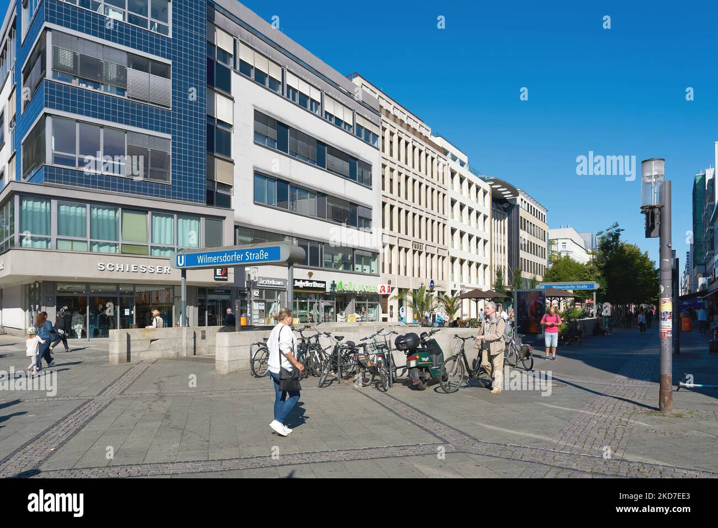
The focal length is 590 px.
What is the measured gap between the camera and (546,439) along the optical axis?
24.7ft

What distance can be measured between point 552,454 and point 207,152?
27.9 m

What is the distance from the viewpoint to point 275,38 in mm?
37406

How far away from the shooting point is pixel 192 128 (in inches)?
1160

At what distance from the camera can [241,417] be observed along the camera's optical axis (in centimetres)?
901

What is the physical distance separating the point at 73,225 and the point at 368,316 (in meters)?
24.9

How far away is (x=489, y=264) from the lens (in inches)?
2817

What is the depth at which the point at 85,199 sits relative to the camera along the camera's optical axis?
2531 cm

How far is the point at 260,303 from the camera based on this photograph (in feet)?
113

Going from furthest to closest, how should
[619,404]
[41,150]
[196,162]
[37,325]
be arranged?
[196,162], [41,150], [37,325], [619,404]

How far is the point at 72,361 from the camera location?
17500 millimetres

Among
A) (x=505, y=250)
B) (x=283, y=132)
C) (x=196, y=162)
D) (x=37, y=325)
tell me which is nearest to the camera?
(x=37, y=325)

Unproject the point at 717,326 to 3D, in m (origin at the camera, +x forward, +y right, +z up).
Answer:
(21.42, 13.06, -2.28)

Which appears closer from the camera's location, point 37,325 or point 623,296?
point 37,325

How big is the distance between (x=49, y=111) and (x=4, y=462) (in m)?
21.7

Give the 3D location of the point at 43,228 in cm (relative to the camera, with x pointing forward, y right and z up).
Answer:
(2442, -1312, 147)

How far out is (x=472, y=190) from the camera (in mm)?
67812

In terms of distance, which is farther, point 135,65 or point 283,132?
point 283,132

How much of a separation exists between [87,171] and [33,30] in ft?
23.0

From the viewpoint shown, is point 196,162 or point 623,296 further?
point 623,296

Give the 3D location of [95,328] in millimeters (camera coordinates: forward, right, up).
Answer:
(26750, -11984, -2917)

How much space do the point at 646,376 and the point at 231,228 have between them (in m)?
22.3

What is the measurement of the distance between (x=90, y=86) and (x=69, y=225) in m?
6.16
